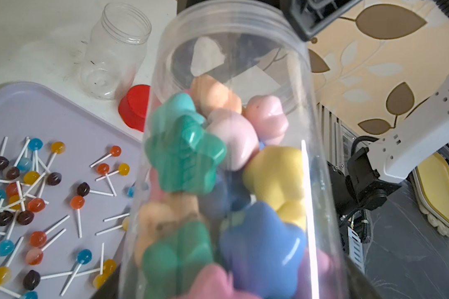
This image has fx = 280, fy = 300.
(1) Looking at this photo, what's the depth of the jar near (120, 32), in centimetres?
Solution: 35.4 centimetres
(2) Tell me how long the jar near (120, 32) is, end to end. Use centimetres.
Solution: 13.8 centimetres
